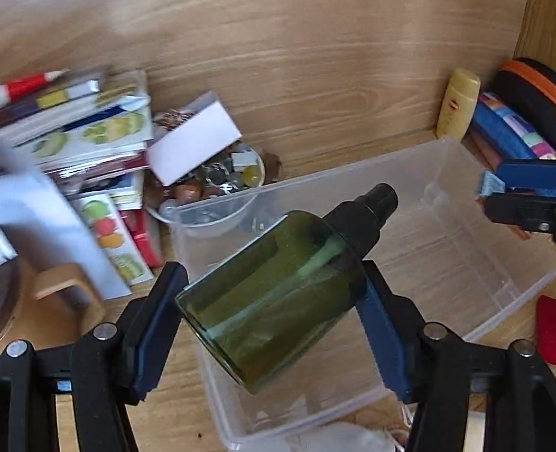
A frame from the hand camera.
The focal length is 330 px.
Work out whether point (286, 25) or the dark green spray bottle at (271, 292) is the more distant one.
=> point (286, 25)
Point (130, 342) is how far from the dark green spray bottle at (271, 292)?
=> 4.0 cm
Give me the range from the camera to point (494, 64).
=> 34.2 cm
Find the depth of point (175, 33).
=> 22.1 cm
